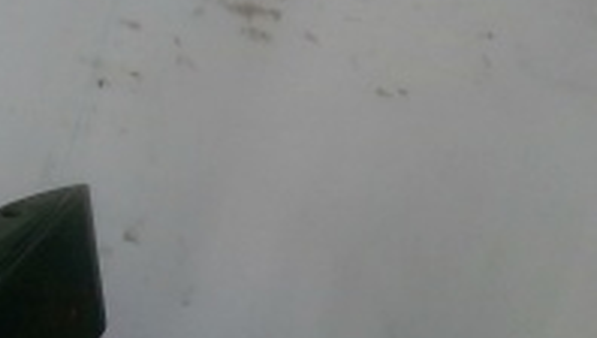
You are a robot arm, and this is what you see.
farther from lens, point column 167, row 227 or point column 91, row 318 = point column 167, row 227
point column 13, row 82 distance from lens = 32 cm
real distance point column 91, row 318 to point column 248, row 4 = 25 cm
camera depth of point column 565, row 261 = 34 cm
point column 236, row 218 distance to camera = 33 cm
true distance point column 381, row 134 to point column 565, row 261 = 12 cm
